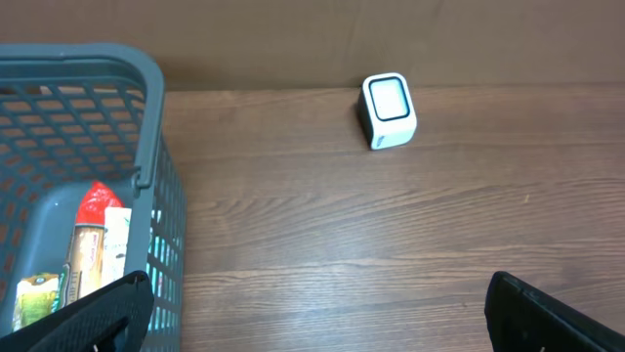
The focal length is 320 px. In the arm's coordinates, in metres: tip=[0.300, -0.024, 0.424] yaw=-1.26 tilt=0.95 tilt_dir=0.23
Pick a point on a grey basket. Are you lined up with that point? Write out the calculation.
Grey basket: pixel (49, 110)
Going straight down, the gripper lands at: (280, 334)
Error right in the image ≈ -0.293 m
Error up in the image ≈ 0.231 m
Image right, in the arm's axes = (cos(yaw), sin(yaw)) = (cos(-1.26), sin(-1.26)) = (0.306, -0.952)
Image up, in the arm's axes = (-sin(yaw), cos(yaw)) = (0.952, 0.306)
Move = error right · image right + error up · image up = -0.293 · (0.306, -0.952) + 0.231 · (0.952, 0.306) = (0.130, 0.350) m
Target = tip + move = (0.300, -0.024) + (0.130, 0.350) = (0.430, 0.326) m
Length of the move = √(0.130² + 0.350²) = 0.373 m
Lined up (within 0.02 m)? 0.373 ≥ 0.02, so no
